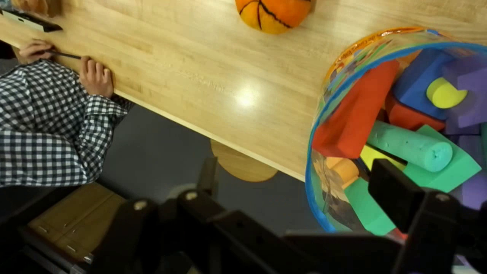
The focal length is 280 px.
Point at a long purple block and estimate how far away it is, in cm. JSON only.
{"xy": [465, 70], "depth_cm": 31.5}
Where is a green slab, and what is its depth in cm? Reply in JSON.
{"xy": [443, 180], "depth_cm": 34.0}
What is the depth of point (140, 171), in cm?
266.7
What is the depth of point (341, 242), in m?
0.09
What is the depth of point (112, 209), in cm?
274.1
